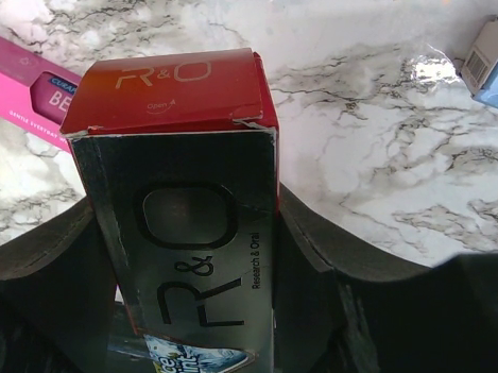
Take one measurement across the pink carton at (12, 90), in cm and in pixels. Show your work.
Physical size ~ 4.7 cm
Edges: (0, 116), (31, 53)
Apparent size = sqrt((31 - 0)**2 + (116 - 53)**2) = 70 px
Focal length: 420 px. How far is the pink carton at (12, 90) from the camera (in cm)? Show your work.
Depth = focal length * physical size / apparent size = 420 * 4.7 / 70 = 28.2 cm
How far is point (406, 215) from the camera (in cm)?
25.2
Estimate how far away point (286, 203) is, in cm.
12.2
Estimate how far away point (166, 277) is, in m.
0.120
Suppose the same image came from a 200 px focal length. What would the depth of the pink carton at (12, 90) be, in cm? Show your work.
Depth = focal length * physical size / apparent size = 200 * 4.7 / 70 = 13.4 cm
